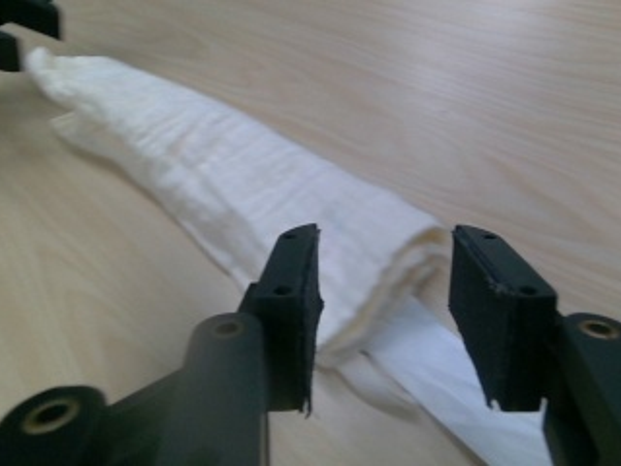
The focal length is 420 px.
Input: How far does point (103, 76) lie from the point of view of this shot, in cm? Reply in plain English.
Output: The distance between the lens and point (103, 76) is 31.1 centimetres.
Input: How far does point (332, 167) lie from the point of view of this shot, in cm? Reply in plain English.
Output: The distance between the lens and point (332, 167) is 21.3 centimetres.
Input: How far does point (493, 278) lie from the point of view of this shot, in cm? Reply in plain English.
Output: The distance between the lens and point (493, 278) is 7.4 centimetres.
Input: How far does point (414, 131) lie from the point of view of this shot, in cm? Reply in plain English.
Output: The distance between the lens and point (414, 131) is 23.6 centimetres.
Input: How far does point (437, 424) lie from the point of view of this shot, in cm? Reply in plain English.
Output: The distance between the lens and point (437, 424) is 14.1 centimetres.
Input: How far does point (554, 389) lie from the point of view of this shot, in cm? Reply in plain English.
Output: The distance between the lens and point (554, 389) is 6.6 centimetres.
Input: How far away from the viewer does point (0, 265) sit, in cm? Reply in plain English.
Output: The z-distance from the camera to point (0, 265) is 25.1 centimetres.
